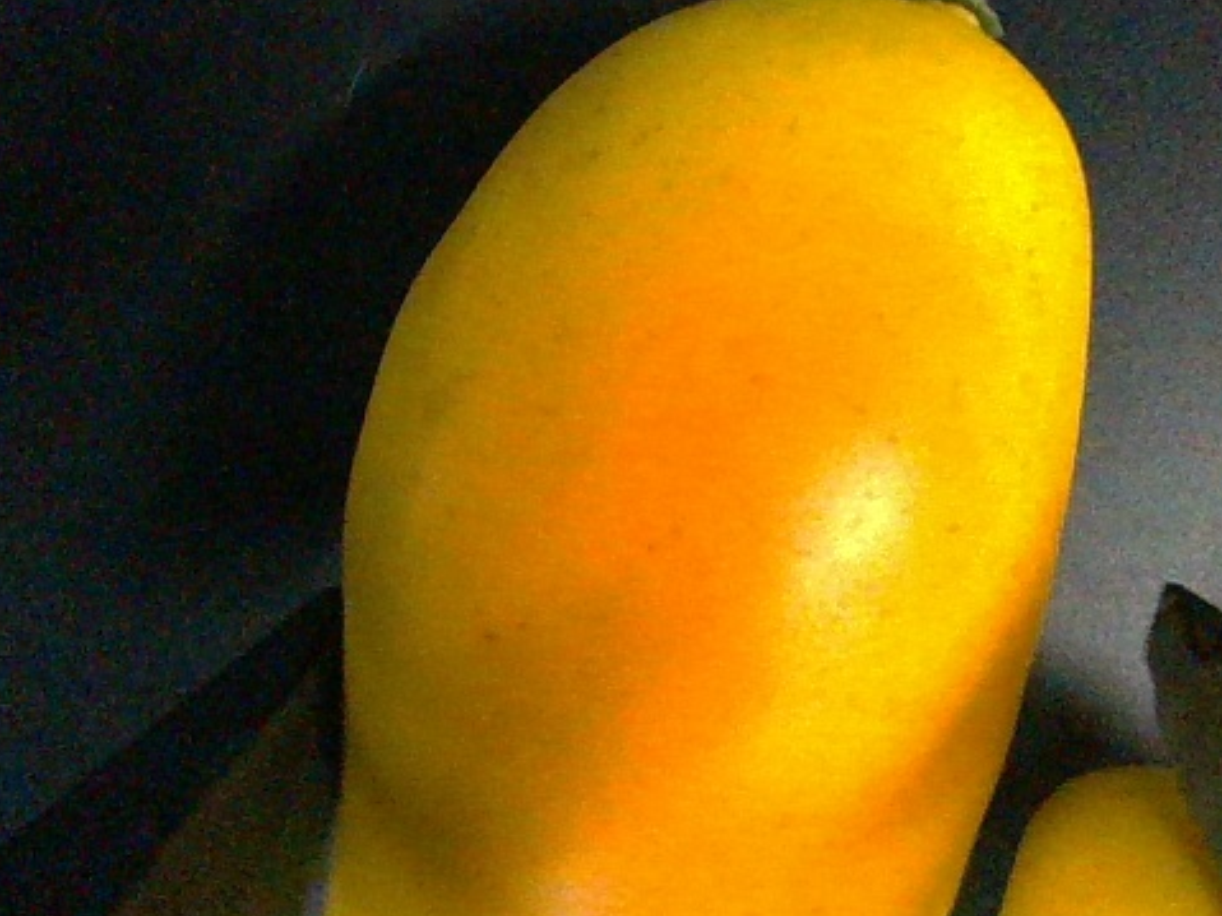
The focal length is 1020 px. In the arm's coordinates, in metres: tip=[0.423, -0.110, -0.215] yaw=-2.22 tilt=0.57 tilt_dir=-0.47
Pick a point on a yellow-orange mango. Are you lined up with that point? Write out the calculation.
Yellow-orange mango: pixel (725, 348)
Going straight down, the gripper lands at: (728, 615)
Error right in the picture ≈ 0.000 m
Error up in the picture ≈ 0.024 m
Picture right, in the arm's axes = (cos(yaw), sin(yaw)) = (cos(-2.22), sin(-2.22)) = (-0.605, -0.797)
Picture up, in the arm's axes = (-sin(yaw), cos(yaw)) = (0.797, -0.605)
Move = error right × picture right + error up × picture up = 0.000 × (-0.605, -0.797) + 0.024 × (0.797, -0.605) = (0.019, -0.015) m
New position = tip + move = (0.423, -0.110) + (0.019, -0.015) = (0.442, -0.125) m
Distance to move = √(0.019² + (-0.015)²) = 0.024 m
Lined up (within 0.02 m)? 0.024 ≥ 0.02, so no
